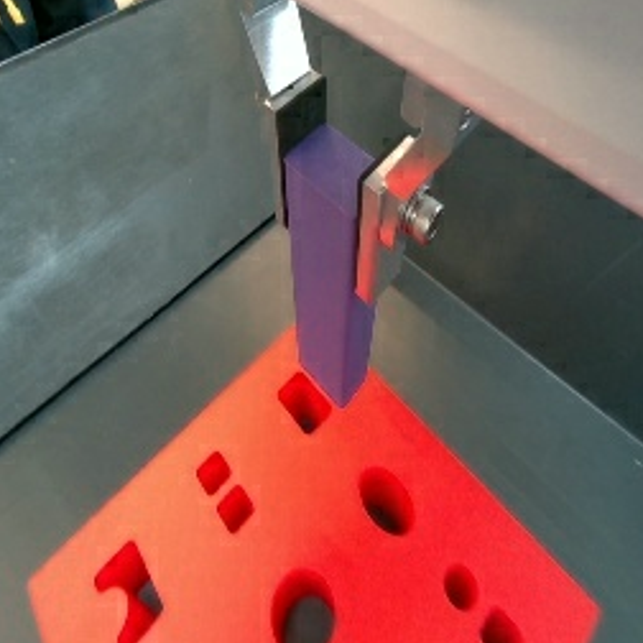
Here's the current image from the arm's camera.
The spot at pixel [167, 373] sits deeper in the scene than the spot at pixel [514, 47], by 290 mm.
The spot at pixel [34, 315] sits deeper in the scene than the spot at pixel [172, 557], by 115 mm.
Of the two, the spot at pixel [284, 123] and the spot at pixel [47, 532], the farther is the spot at pixel [47, 532].
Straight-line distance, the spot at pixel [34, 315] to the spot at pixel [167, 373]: 123 mm.
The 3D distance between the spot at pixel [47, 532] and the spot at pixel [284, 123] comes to 300 mm.
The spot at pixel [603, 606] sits 254 mm from the camera.
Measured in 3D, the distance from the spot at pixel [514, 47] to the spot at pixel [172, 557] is 246 mm.
